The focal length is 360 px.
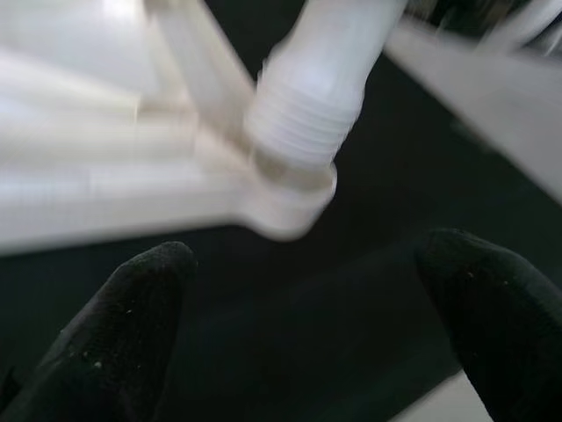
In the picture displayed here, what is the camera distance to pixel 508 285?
0.07 metres

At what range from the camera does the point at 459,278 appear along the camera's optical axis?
0.08m

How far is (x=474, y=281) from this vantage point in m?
0.07

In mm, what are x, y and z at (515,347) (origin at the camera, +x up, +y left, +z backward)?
(-26, -44, -67)

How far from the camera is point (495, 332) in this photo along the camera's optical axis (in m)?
0.07

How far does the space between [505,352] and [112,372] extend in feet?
0.24

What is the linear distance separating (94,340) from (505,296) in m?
0.07

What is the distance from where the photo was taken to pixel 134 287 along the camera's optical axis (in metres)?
0.07

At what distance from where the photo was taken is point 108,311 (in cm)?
6.2

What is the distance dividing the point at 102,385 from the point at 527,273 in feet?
0.26

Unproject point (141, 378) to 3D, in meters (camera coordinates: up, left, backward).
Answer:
(-0.031, 0.027, -0.066)

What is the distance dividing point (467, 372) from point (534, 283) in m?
0.02

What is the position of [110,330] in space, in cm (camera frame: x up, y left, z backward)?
(-2.0, 3.0, -6.1)

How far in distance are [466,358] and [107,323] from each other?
0.07 m

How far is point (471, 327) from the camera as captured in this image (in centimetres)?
7.5

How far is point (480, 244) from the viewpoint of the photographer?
81 millimetres

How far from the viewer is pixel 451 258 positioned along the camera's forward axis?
8.2cm
